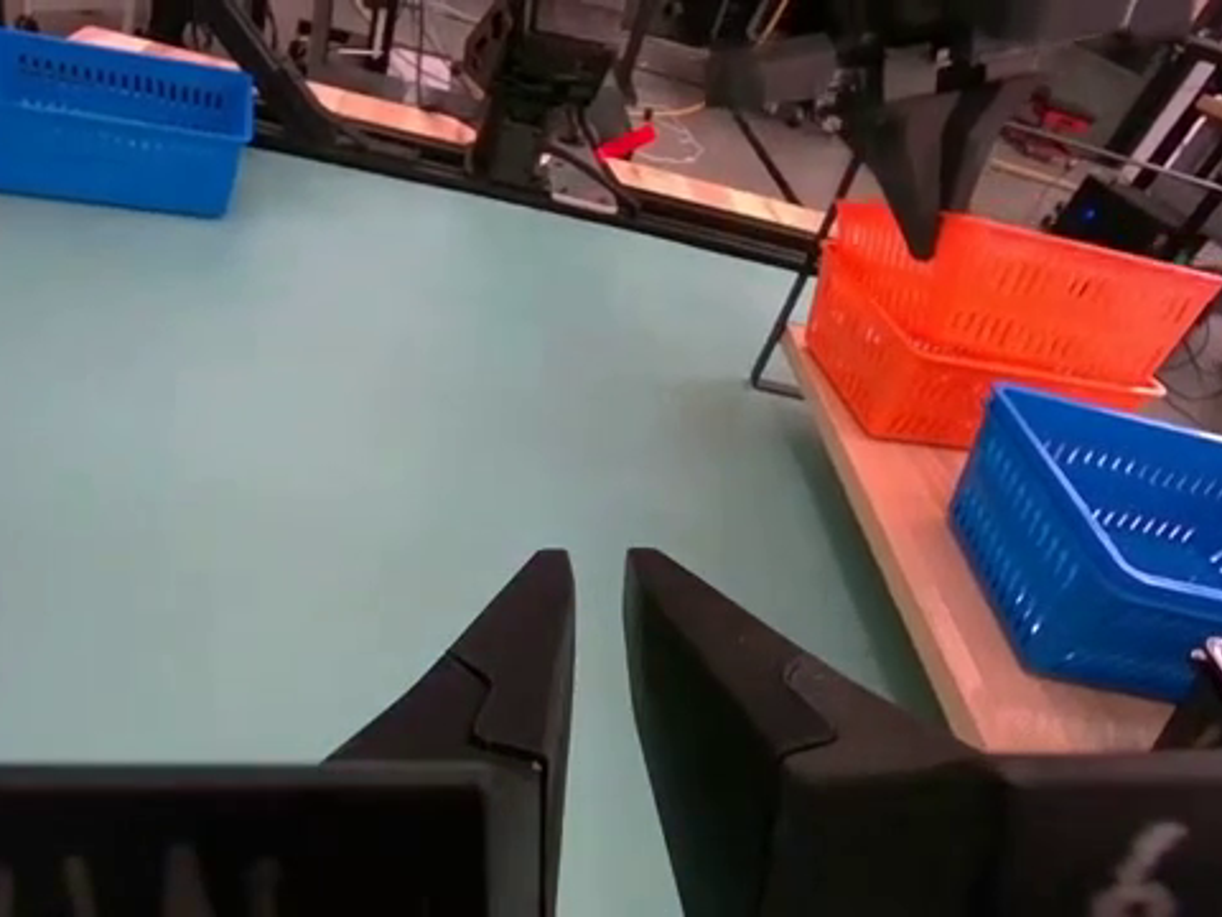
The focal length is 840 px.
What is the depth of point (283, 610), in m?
0.294
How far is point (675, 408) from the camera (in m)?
0.457
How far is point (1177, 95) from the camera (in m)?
3.146
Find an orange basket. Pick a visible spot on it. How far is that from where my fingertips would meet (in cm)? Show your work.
Where the fingertips would meet: at (618, 598), depth ≈ 10.9 cm
Orange basket: at (1065, 306), depth ≈ 40.1 cm
Ahead = object depth − fingertip depth = 40.1 − 10.9 = 29.2 cm
Right of the fingertips ≈ 24.6 cm
Down from the fingertips ≈ -9.1 cm
Distance = √(ahead² + right² + down²) = √(29.2² + 24.6² + (-9.1)²) = 39.3 cm
